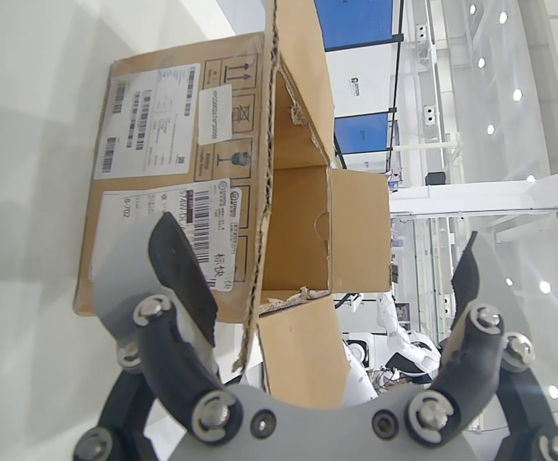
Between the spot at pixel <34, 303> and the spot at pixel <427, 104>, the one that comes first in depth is the spot at pixel <34, 303>.
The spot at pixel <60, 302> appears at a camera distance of two hundred fifty millimetres.
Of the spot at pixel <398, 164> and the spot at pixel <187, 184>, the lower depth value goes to the spot at pixel <187, 184>.
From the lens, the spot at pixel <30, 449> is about two hundred twenty-four millimetres away.
